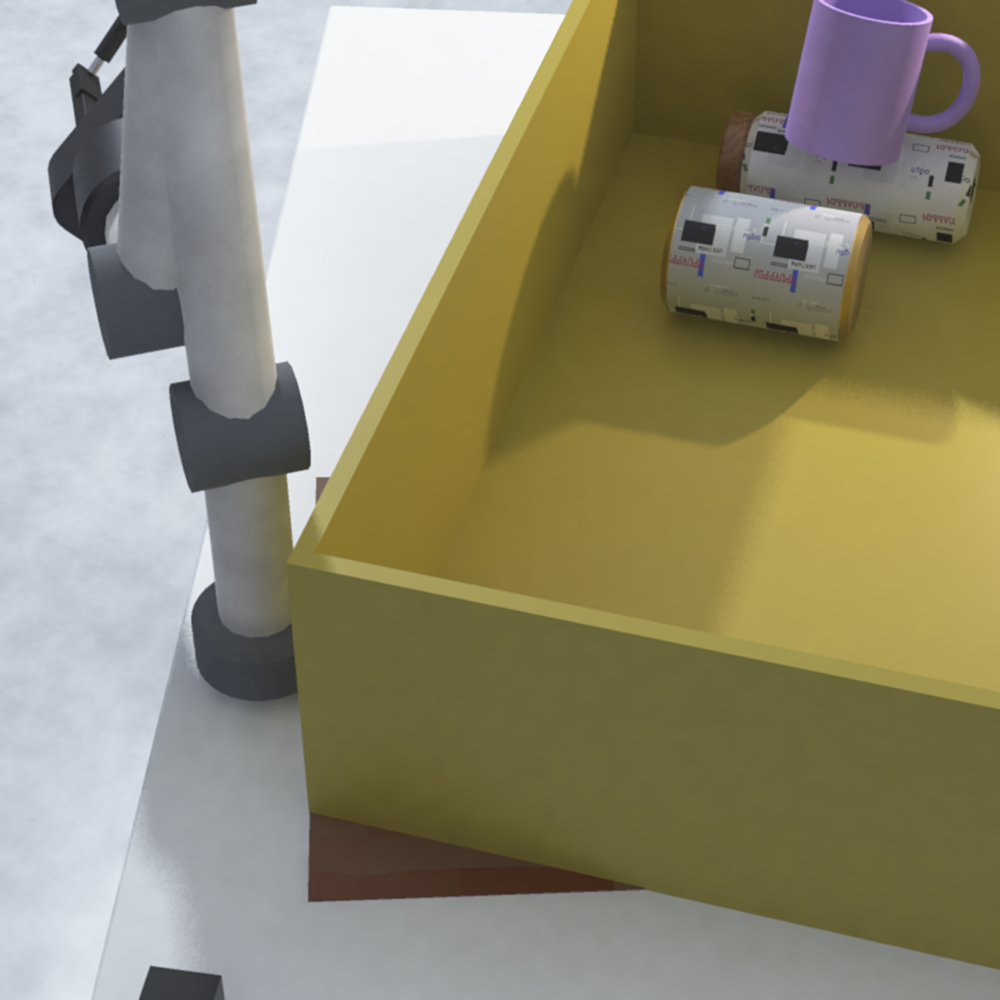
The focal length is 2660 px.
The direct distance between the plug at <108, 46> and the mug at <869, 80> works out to forty-three centimetres.
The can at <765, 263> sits one hundred fifty centimetres from the camera.
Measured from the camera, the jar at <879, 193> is one hundred fifty-eight centimetres away.
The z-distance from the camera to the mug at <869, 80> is one hundred fifty-one centimetres.
